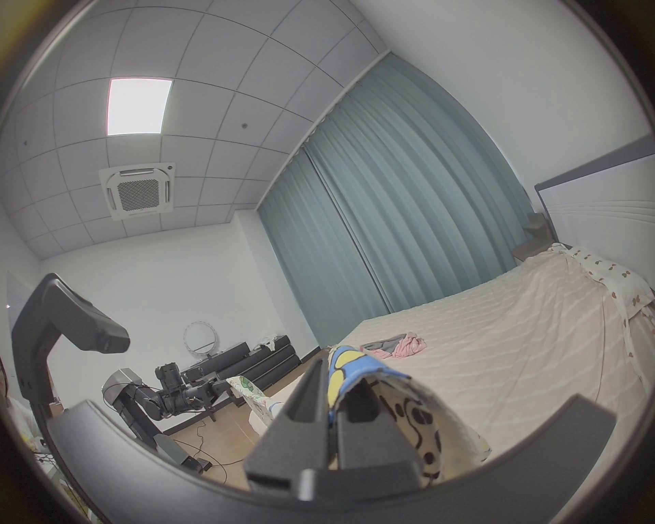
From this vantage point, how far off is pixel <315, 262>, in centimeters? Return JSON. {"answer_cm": 257.1}
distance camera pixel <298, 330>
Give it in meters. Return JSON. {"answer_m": 2.848}
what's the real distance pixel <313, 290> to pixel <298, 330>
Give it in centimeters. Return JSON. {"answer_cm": 77.4}
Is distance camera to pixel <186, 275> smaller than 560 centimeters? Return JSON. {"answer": true}
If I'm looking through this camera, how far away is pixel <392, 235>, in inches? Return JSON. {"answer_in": 70.2}
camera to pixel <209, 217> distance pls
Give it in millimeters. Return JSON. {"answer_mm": 2780}
